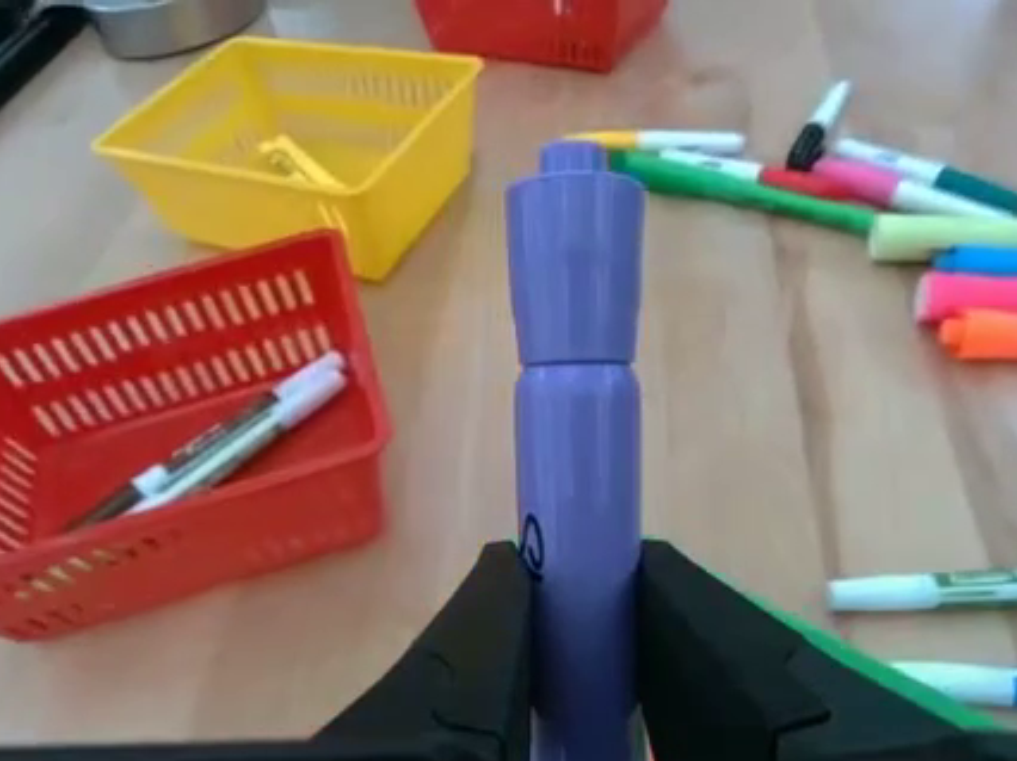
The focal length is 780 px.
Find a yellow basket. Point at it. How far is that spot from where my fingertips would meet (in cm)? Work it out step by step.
Where the fingertips would meet: at (574, 572), depth ≈ 11.0 cm
Yellow basket: at (371, 106), depth ≈ 39.9 cm
Forward = object depth − fingertip depth = 39.9 − 11.0 = 28.9 cm
Right of the fingertips ≈ -7.8 cm
Down from the fingertips ≈ -19.1 cm
Distance = √(forward² + right² + down²) = √(28.9² + (-7.8)² + (-19.1)²) = 35.5 cm
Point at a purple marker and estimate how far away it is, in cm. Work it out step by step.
Position in the image: (574, 206)
Edges: (518, 500), (638, 499)
Span in pixels = √((638 − 518)² + (500 − 499)²) = 120 px
Physical span ≈ 1.5 cm
Depth = focal length × physical span / span in pixels = 780 × 1.5 / 120 = 9.8 cm
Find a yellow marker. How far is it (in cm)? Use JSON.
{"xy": [705, 141], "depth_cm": 38.0}
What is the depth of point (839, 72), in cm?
42.7
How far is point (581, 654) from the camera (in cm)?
9.2
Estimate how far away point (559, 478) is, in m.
0.093
